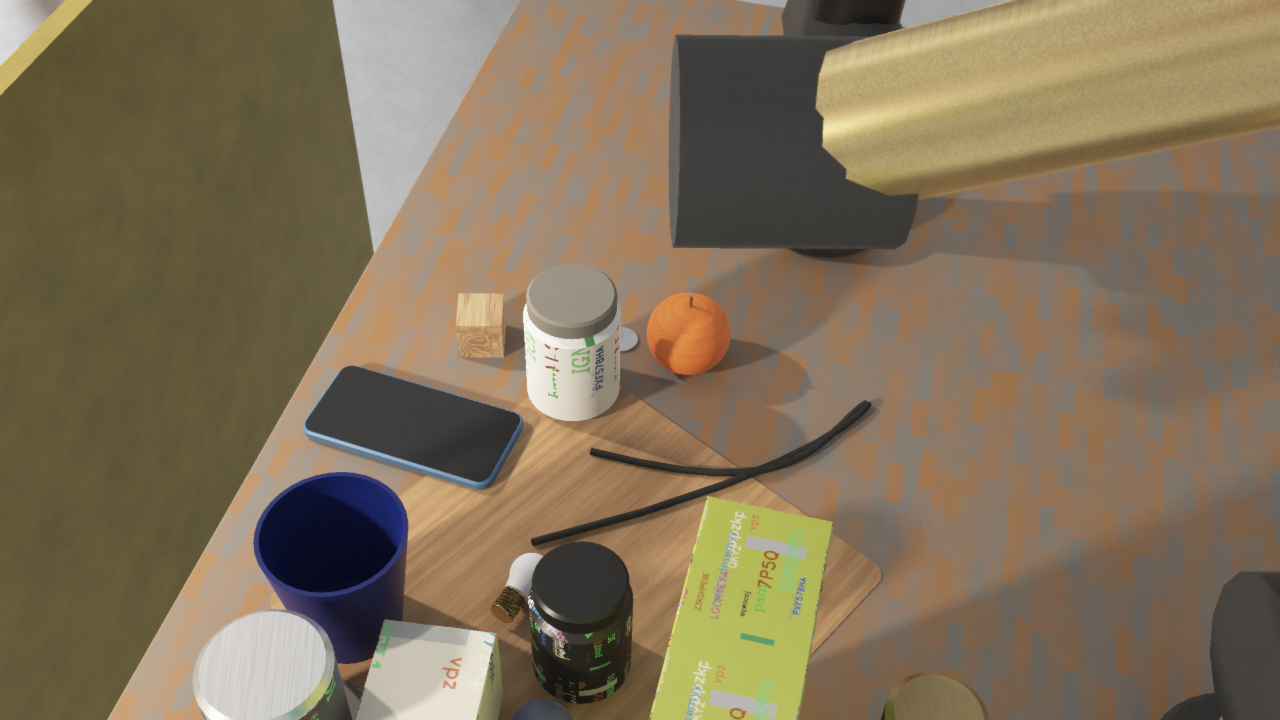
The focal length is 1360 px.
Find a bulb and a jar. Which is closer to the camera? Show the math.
Bulb: at (516, 588), depth ≈ 85.9 cm
Jar: at (581, 622), depth ≈ 76.1 cm
Comparison: 76.1 < 85.9
Closer to the camera: jar
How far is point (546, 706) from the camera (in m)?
0.786
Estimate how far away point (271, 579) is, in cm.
77.2
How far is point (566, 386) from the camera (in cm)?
94.8
